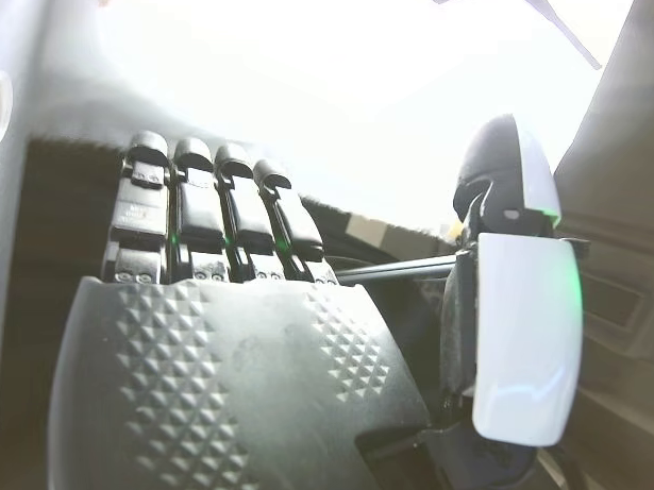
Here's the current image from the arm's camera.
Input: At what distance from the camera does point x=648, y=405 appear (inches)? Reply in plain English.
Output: Seen from the camera, point x=648, y=405 lies at a depth of 54 in.
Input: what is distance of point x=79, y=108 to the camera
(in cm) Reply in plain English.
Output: The distance from the camera to point x=79, y=108 is 37 cm.
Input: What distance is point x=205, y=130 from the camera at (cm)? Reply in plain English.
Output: Measured from the camera, point x=205, y=130 is 44 cm away.
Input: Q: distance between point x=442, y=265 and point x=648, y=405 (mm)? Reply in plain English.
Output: Point x=442, y=265 and point x=648, y=405 sit about 1608 mm from each other.
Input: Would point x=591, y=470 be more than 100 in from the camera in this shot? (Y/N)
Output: N.
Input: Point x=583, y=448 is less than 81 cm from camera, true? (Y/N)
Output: N.
